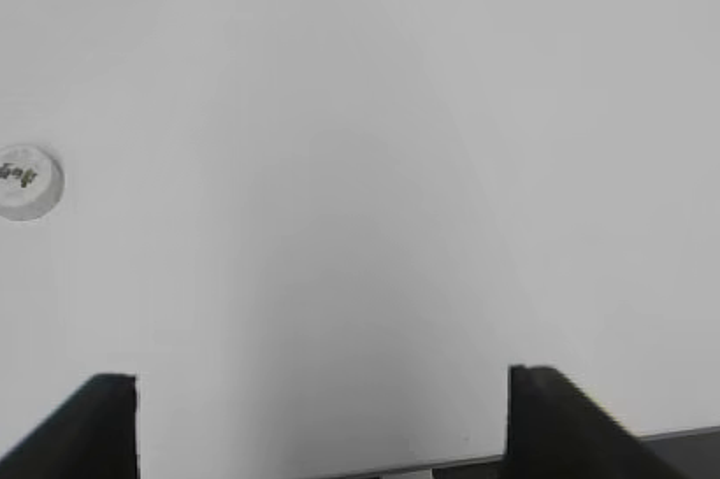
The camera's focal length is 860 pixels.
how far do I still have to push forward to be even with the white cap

approximately 23.7 centimetres

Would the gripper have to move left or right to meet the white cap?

left

